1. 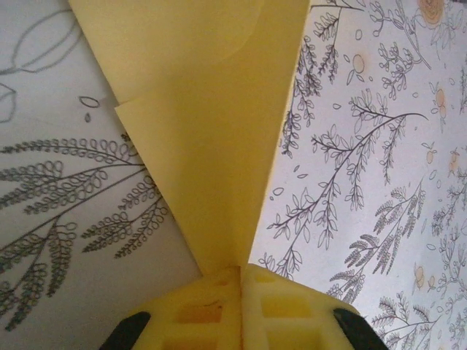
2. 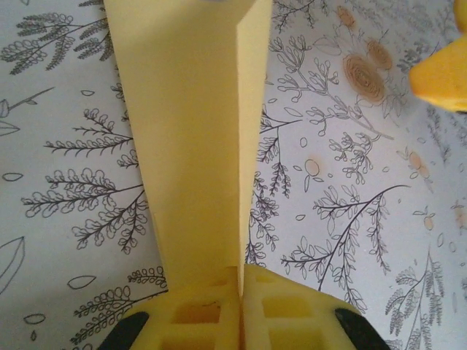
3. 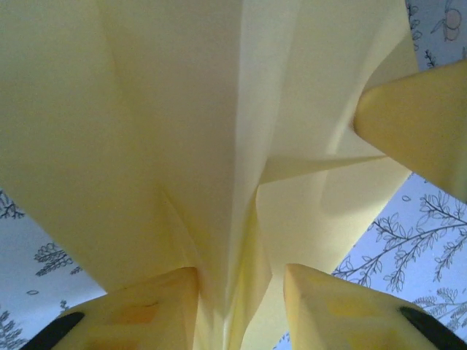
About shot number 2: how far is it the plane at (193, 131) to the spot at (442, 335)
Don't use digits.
sixteen centimetres

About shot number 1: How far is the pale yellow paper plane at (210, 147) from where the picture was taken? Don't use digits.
eight centimetres

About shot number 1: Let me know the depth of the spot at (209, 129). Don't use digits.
eight centimetres

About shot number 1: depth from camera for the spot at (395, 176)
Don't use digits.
sixteen centimetres

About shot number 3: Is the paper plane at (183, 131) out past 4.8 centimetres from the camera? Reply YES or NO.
YES

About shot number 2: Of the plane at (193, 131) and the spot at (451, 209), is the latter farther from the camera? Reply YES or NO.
YES

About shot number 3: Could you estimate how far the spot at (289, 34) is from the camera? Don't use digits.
eight centimetres

